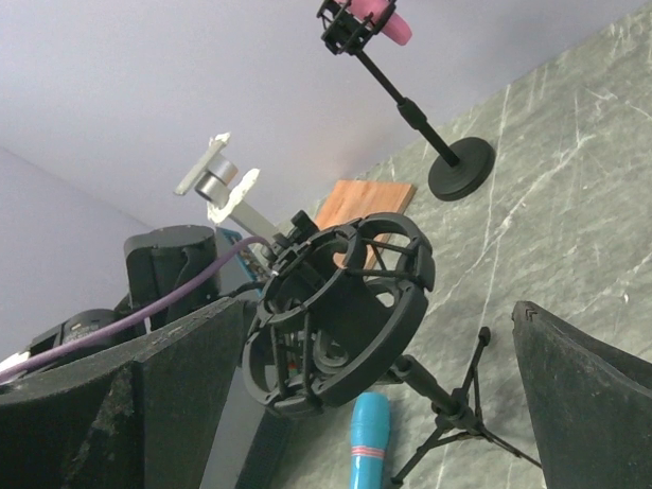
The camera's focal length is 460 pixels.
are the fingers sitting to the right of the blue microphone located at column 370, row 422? yes
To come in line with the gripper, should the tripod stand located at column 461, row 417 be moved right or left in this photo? left
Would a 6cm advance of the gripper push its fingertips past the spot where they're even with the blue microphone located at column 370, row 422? no
